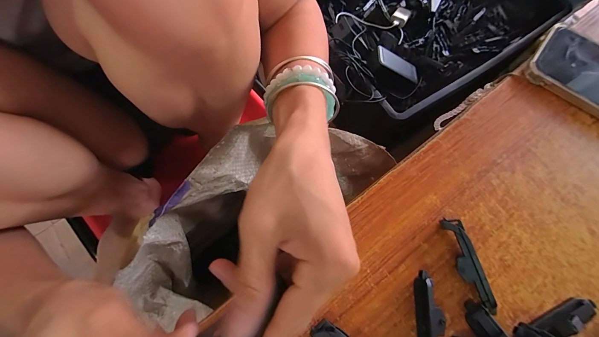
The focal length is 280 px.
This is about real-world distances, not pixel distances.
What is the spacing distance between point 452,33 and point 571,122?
1.842 feet

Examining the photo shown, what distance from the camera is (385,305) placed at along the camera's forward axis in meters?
0.23

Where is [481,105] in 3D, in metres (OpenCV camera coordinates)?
(0.183, -0.064, 0.282)

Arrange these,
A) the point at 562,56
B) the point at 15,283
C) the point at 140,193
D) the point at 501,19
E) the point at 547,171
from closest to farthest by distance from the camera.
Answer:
the point at 15,283
the point at 547,171
the point at 140,193
the point at 562,56
the point at 501,19

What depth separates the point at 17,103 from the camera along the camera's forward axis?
171 mm

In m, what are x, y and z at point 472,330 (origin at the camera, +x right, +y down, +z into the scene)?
(0.136, 0.127, 0.220)

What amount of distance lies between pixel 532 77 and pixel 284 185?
1.000 ft

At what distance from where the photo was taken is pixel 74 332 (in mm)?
135

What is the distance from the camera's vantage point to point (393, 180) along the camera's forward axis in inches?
10.10

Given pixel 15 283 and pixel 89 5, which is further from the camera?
pixel 15 283

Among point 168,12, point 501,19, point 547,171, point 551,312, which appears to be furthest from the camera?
point 501,19

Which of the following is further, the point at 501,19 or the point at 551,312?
the point at 501,19

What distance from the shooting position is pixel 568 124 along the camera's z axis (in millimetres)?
281

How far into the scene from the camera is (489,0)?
77.6 centimetres

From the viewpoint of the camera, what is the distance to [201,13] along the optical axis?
14.0 cm

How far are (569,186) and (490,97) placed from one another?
0.11 m

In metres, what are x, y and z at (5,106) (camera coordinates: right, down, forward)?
(-0.171, -0.036, 0.164)

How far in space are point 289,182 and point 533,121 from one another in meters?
0.28

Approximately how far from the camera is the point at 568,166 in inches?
10.47

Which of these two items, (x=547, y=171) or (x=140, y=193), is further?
(x=140, y=193)

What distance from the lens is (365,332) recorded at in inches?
8.60

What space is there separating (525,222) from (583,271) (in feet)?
0.19
